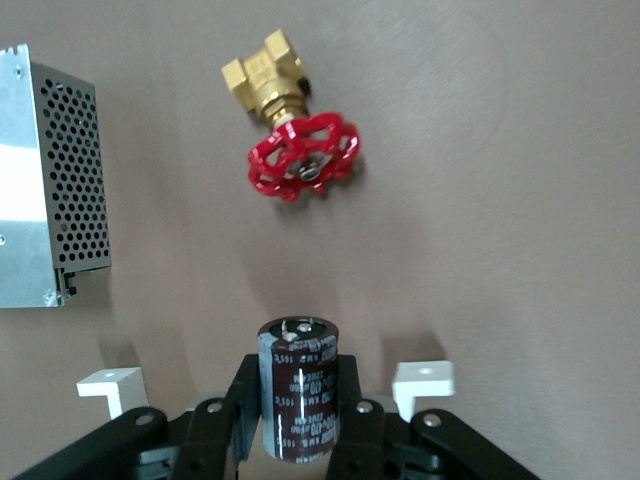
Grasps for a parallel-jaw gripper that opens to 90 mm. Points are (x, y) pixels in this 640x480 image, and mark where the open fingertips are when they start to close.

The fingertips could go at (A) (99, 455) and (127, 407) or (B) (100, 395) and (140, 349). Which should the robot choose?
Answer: B

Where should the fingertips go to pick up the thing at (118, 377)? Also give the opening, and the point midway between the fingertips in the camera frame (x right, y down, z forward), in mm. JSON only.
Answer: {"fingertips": [[105, 416], [149, 338]], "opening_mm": 60, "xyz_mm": [-114, 79, 224]}

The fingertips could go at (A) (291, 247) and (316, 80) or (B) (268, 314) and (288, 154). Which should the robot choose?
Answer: A

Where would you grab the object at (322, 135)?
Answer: [[275, 123], [347, 203]]

